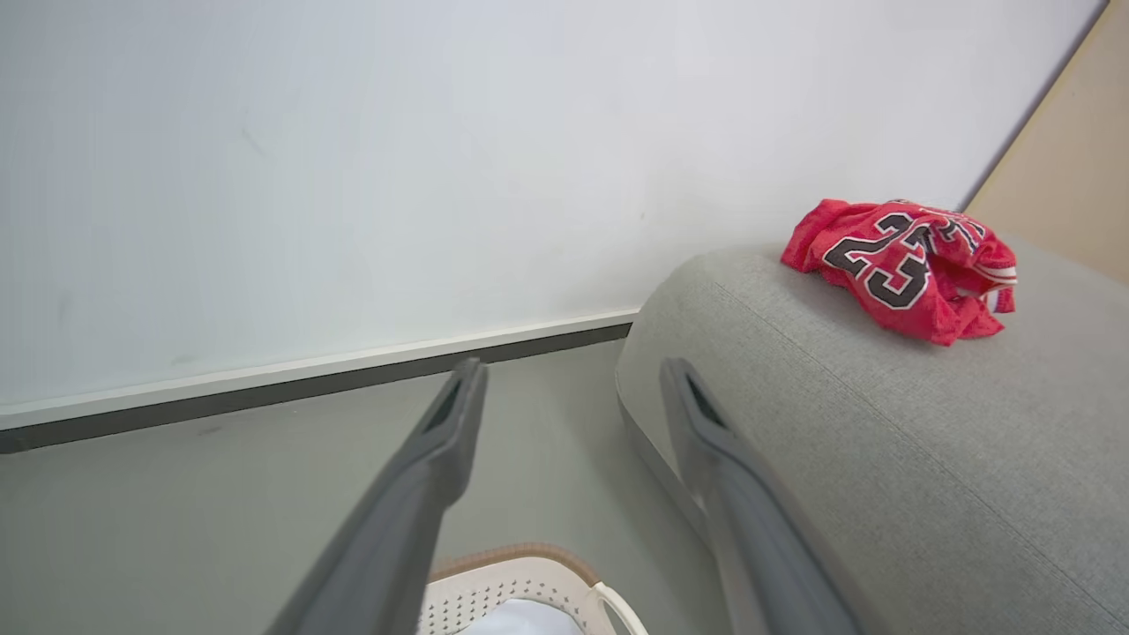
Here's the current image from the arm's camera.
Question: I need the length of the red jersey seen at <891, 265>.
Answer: 22.7 centimetres

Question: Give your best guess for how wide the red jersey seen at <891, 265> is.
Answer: 11.5 centimetres

